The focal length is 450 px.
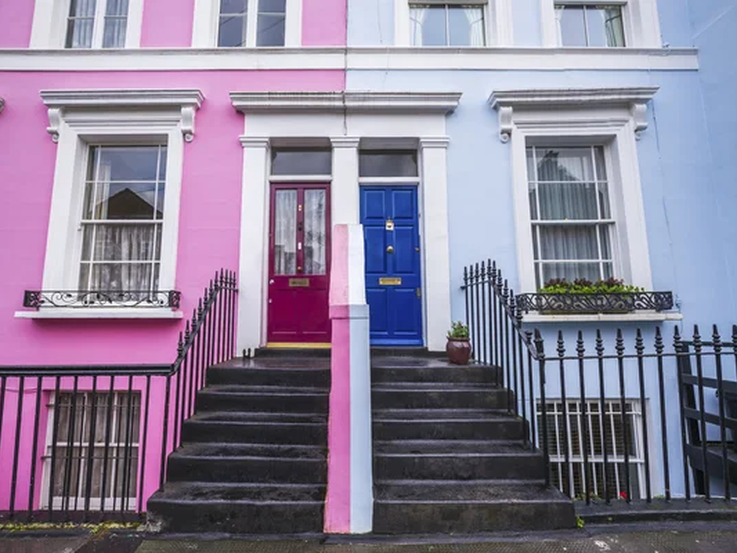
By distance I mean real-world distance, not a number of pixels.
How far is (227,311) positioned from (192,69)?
359cm

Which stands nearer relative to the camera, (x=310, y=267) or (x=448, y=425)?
(x=448, y=425)

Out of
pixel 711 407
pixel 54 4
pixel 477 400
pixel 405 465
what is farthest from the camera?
pixel 54 4

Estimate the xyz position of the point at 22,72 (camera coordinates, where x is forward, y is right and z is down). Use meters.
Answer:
(6.37, -4.95, -2.92)

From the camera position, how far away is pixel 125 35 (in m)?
6.68

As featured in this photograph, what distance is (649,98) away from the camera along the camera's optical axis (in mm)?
6283

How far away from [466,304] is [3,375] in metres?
4.78

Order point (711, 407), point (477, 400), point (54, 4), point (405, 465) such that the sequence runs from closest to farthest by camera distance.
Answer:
1. point (405, 465)
2. point (477, 400)
3. point (711, 407)
4. point (54, 4)

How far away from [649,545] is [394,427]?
201cm

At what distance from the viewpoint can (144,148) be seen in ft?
21.4

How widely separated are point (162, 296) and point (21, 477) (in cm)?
267

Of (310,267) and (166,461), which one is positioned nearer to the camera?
(166,461)

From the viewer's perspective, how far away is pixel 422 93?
20.4 ft

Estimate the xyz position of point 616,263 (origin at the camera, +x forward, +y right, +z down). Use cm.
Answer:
(629, 339, -18)

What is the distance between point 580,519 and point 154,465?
464 cm

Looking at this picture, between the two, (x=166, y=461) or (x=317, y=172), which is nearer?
(x=166, y=461)

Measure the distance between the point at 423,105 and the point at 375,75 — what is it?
2.95 ft

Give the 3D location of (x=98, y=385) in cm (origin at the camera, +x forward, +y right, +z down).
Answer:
(557, -337, 136)

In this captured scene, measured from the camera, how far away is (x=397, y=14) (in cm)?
671

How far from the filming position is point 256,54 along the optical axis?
6.52m

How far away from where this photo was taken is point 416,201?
645 centimetres

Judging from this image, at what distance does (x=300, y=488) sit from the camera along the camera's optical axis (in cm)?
356

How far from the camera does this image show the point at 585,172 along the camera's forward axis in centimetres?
658
